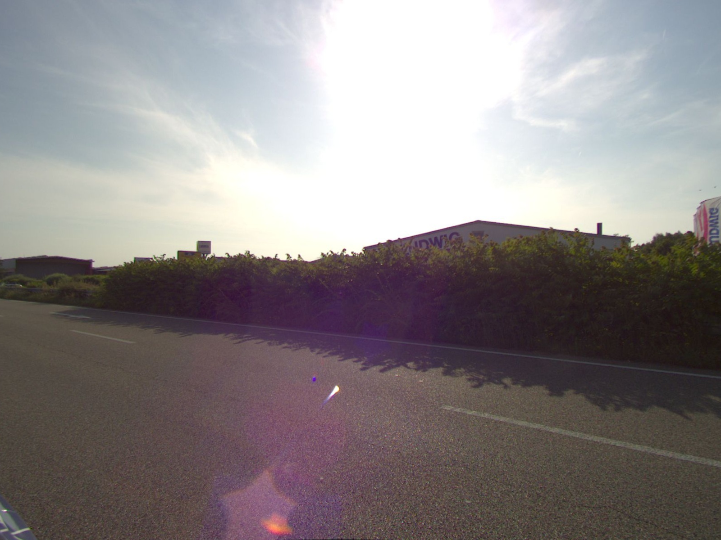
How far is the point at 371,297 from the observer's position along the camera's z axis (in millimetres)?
11810

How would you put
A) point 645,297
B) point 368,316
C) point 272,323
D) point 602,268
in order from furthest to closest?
point 272,323 > point 368,316 > point 602,268 > point 645,297

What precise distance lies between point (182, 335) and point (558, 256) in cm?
906

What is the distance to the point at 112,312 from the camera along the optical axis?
65.6ft

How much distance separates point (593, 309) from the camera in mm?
8606

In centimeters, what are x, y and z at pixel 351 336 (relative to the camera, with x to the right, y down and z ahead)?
(-23, 155, 1075)

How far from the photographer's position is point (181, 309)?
1712cm

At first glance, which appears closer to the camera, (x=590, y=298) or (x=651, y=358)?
(x=651, y=358)

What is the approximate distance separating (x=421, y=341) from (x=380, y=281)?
8.27 feet

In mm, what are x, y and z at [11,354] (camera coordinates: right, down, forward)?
(-7034, 1657, 8758)

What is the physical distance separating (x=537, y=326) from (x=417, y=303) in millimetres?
3038

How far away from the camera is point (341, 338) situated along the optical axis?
1046 centimetres

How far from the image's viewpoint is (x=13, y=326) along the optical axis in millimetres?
14156

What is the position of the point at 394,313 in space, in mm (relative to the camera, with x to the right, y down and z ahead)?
(828, 1051, 11177)

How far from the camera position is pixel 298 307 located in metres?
13.5

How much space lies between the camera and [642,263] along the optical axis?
854 cm

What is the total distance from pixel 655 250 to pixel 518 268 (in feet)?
7.79

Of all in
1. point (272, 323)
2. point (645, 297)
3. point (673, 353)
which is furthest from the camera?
point (272, 323)

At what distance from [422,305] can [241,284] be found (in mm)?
6866

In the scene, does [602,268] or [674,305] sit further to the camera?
[602,268]

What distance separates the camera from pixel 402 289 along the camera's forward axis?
1143cm

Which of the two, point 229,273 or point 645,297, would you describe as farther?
point 229,273

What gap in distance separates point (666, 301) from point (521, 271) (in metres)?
2.52
